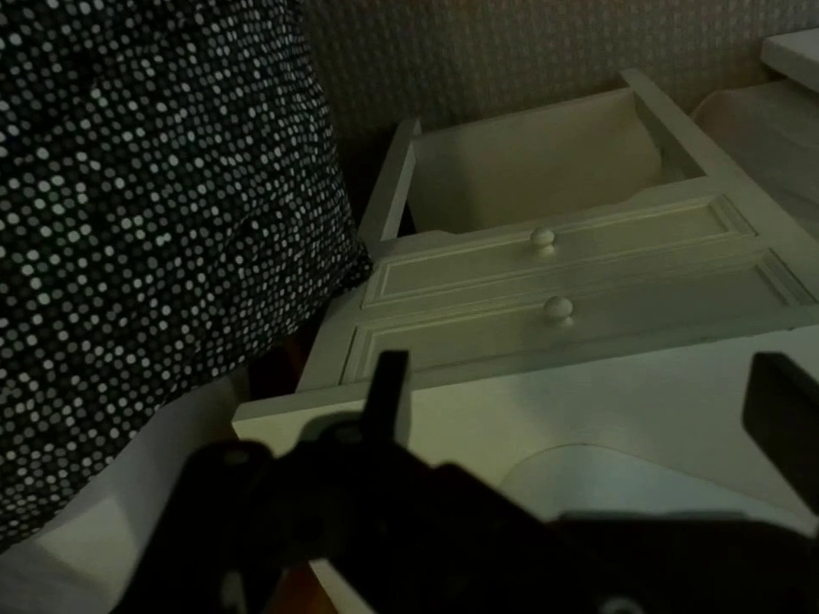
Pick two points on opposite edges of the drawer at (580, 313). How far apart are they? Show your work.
Physical size ≈ 29.9 cm
Endpoints: (348, 354), (793, 276)
Apparent size = √((793 - 348)² + (354 - 276)²) = 452 px
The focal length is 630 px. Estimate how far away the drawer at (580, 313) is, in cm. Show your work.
Depth = focal length × physical size / apparent size = 630 × 29.9 / 452 = 41.7 cm
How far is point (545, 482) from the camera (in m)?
0.362
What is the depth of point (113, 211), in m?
0.316
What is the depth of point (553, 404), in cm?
35.7
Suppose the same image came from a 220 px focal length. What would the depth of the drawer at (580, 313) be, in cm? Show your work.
Depth = focal length × physical size / apparent size = 220 × 29.9 / 452 = 14.6 cm
